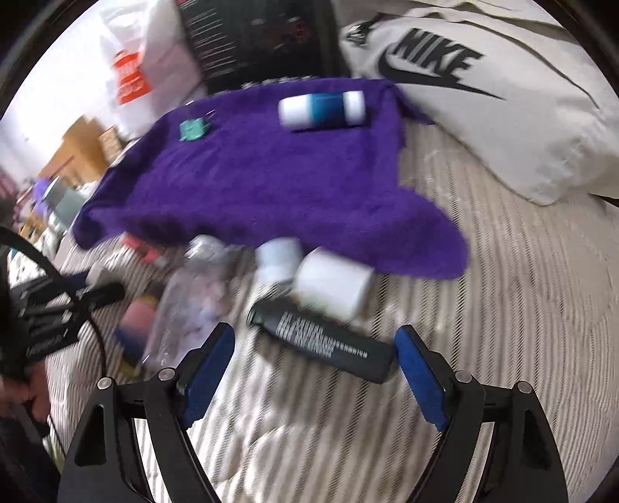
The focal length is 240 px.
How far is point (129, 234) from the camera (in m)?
0.183
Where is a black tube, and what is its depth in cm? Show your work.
Location: (323, 341)
Edge pixels: (313, 359), (331, 318)
Size in pixels = sqrt((331 - 313)^2 + (359 - 318)^2) = 45 px
Physical size: about 2.3 cm
Depth = focal length * physical size / size in pixels = 240 * 2.3 / 45 = 12.3 cm
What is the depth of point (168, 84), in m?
0.253
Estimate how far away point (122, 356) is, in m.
0.127
